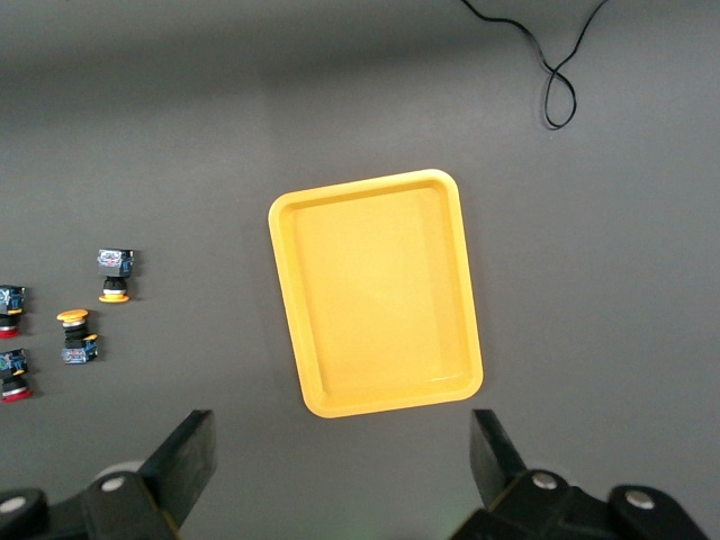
Input: Camera-to-spot at pixel x=370, y=150 range? Give it in centimetres.
Output: 62.1 centimeters
Input: depth of the spot at pixel x=583, y=35
Give it in centimetres.
Output: 58.5 centimeters
Input: What's the distance to the spot at pixel x=578, y=209 from the camera position? Give it in centimetres.
Output: 61.8 centimeters
